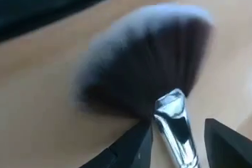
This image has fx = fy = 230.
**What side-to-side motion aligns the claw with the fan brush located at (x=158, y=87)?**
Left: 0.010 m.

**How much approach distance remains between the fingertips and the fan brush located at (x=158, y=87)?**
Approx. 0.013 m.

